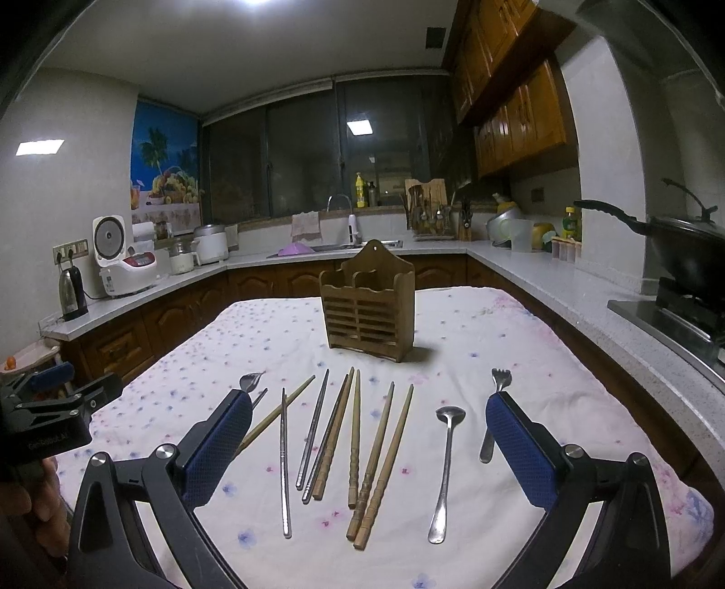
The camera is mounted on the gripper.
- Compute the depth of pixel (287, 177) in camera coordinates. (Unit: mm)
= 2059
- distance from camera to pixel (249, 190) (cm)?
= 211.0
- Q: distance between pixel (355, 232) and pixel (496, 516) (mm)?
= 1806
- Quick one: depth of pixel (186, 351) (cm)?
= 50.4
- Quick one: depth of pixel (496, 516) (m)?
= 0.163
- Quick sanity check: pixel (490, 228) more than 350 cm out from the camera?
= No.
